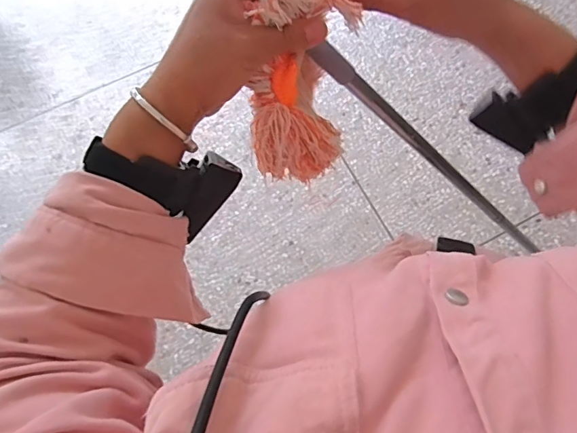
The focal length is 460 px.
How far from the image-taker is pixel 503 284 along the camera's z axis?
24.1 centimetres

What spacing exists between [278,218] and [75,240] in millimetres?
1218

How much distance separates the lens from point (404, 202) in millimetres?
1460

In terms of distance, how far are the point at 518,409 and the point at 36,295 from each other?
254 millimetres

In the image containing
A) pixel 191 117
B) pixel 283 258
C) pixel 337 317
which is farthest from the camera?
pixel 283 258

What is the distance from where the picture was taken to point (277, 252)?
4.763ft

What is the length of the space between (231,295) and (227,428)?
4.080 feet

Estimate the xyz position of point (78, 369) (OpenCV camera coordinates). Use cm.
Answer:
(-11.4, 8.3, 26.6)

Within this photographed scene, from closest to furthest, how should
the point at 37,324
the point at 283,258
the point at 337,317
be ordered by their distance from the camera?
1. the point at 337,317
2. the point at 37,324
3. the point at 283,258

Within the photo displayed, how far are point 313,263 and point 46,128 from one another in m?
1.091

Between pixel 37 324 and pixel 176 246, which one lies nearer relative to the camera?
pixel 37 324

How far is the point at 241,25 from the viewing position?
11.43 inches

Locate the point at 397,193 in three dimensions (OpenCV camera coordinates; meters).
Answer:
(0.360, -0.077, 1.475)

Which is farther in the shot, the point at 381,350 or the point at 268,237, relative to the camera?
the point at 268,237

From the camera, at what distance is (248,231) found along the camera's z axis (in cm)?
149.2

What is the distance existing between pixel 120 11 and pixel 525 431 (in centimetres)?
210.8

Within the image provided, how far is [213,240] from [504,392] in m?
1.359

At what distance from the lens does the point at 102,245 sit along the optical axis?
0.929 ft

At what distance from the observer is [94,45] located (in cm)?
185.0

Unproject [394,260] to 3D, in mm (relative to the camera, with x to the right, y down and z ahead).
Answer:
(89, 36, 376)

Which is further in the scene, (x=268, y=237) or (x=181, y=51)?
(x=268, y=237)

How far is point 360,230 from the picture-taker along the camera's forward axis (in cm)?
143.5

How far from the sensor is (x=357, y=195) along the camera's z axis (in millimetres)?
1480
